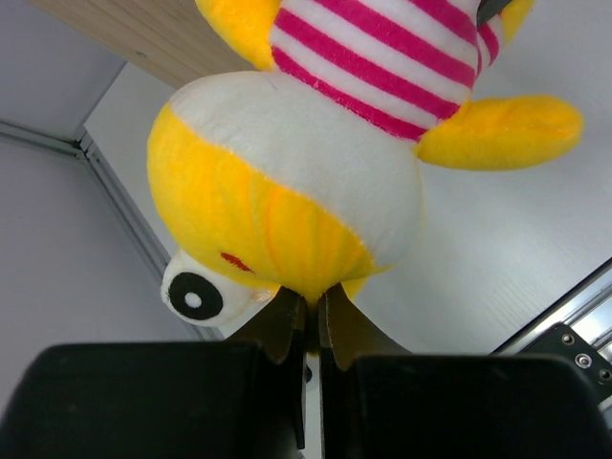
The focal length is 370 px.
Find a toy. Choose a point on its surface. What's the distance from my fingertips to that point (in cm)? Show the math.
Where the fingertips would meet: at (313, 278), depth ≈ 14.9 cm
Toy: at (283, 166), depth ≈ 10.1 cm
Ahead = object depth − fingertip depth = 10.1 − 14.9 = -4.8 cm
Right of the fingertips ≈ -0.8 cm
Down from the fingertips ≈ -3.6 cm
Distance = √(ahead² + right² + down²) = √((-4.8)² + (-0.8)² + (-3.6)²) = 6.1 cm
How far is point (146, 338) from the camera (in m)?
0.519
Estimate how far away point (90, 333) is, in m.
0.463
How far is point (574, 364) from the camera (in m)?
0.350
